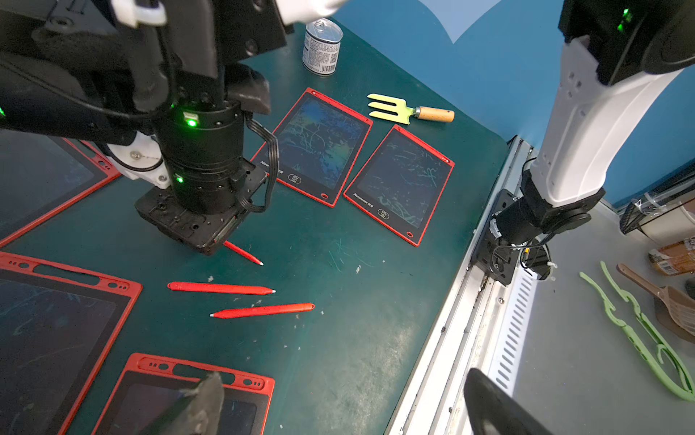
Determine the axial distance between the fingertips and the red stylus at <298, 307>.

16 centimetres

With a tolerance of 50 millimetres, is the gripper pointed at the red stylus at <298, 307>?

nope

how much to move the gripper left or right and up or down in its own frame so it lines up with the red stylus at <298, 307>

5 centimetres to the left / 12 centimetres down

